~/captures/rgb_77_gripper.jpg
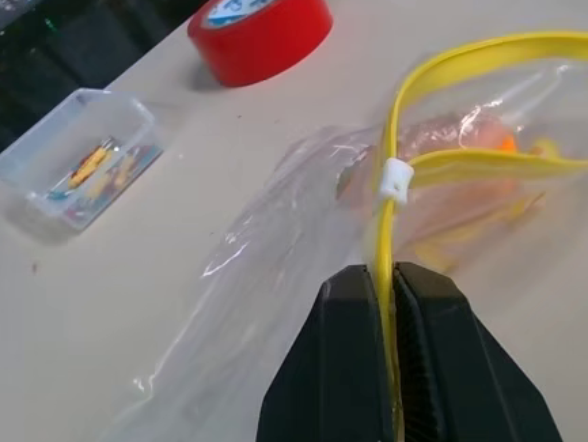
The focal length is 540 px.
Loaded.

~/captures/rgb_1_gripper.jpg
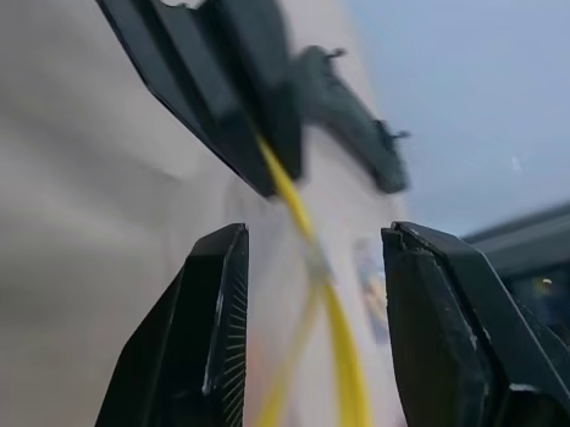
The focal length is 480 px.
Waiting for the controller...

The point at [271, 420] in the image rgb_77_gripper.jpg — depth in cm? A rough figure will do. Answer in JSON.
{"estimate_cm": 6}
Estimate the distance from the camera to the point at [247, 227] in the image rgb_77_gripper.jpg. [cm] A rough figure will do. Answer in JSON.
{"estimate_cm": 27}
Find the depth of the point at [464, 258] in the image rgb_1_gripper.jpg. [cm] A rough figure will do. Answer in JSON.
{"estimate_cm": 7}
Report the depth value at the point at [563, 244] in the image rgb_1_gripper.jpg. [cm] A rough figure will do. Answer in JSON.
{"estimate_cm": 78}
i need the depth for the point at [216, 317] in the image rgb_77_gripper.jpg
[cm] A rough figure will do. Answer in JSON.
{"estimate_cm": 24}
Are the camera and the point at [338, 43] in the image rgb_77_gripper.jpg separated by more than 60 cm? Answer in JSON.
{"estimate": false}
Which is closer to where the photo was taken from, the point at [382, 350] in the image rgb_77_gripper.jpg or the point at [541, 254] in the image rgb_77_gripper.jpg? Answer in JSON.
{"estimate": "point at [382, 350] in the image rgb_77_gripper.jpg"}
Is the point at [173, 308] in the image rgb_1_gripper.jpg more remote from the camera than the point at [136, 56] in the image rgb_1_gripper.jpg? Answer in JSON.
{"estimate": false}
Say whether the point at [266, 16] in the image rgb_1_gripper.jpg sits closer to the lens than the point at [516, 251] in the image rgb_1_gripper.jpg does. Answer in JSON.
{"estimate": true}
